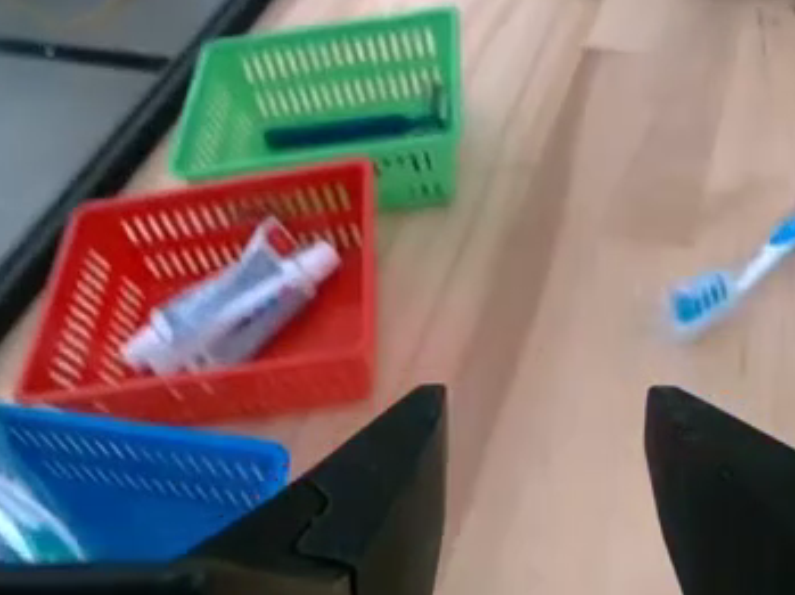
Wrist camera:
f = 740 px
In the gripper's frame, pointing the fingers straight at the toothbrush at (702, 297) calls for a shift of 9 cm to the right and 6 cm down.
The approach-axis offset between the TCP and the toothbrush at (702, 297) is 21 cm.
